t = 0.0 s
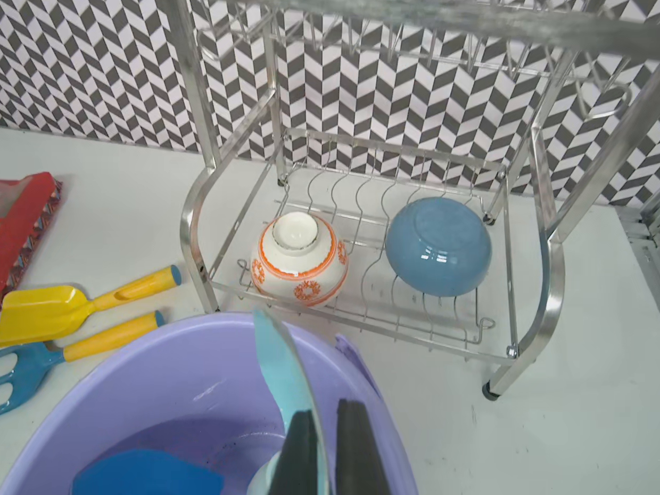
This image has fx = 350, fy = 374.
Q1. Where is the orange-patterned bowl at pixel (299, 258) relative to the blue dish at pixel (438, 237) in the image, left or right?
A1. left

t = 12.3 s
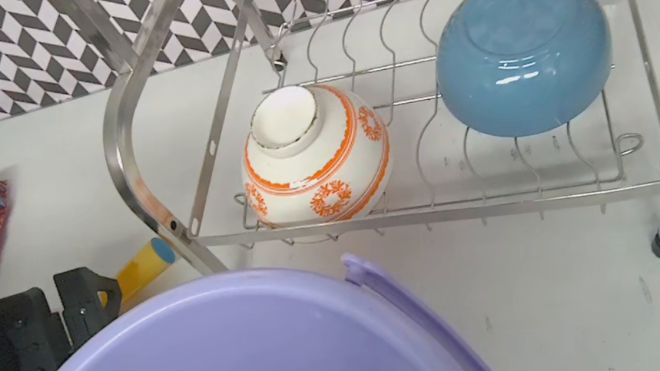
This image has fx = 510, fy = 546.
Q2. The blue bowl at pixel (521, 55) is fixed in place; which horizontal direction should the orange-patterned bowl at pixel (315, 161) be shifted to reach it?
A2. right

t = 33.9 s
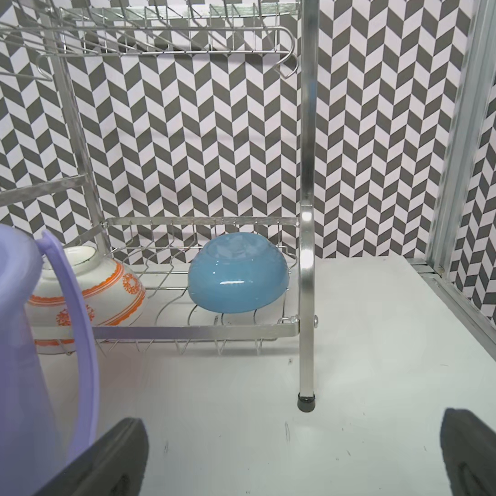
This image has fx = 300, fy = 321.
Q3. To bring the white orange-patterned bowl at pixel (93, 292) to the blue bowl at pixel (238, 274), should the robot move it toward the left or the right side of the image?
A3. right

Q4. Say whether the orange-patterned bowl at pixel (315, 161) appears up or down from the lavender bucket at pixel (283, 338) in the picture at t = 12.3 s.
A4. up

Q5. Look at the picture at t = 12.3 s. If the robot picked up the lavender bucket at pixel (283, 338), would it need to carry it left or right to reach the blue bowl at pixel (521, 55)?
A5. right

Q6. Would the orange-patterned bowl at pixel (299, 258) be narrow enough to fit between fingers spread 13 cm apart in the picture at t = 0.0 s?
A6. Yes

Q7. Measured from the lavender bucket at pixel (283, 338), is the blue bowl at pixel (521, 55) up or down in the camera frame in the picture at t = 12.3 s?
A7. up

